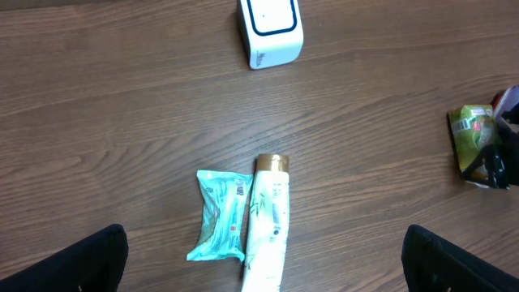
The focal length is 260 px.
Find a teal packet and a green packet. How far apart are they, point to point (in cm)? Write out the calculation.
Teal packet: pixel (224, 186), depth ≈ 38.1 cm
Green packet: pixel (471, 120), depth ≈ 44.8 cm
Gap in the image plane ≈ 42.8 cm
Depth gap = 44.8 - 38.1 = 6.7 cm
Straight-line distance = sqrt(gap in the image plane^2 + depth gap^2) = sqrt(42.8^2 + 6.7^2) = 43.3 cm
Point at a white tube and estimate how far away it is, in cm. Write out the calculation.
Pixel: (269, 199)
Edges: (249, 222), (288, 226)
Size in pixels = sqrt((288 - 249)^2 + (226 - 222)^2) = 39 px
Real size ≈ 5.5 cm
Distance from the camera = focal length * real size / size in pixels = 260 * 5.5 / 39 = 36.7 cm
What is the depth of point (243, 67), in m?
0.454
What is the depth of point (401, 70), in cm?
50.1
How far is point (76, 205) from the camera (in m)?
0.374
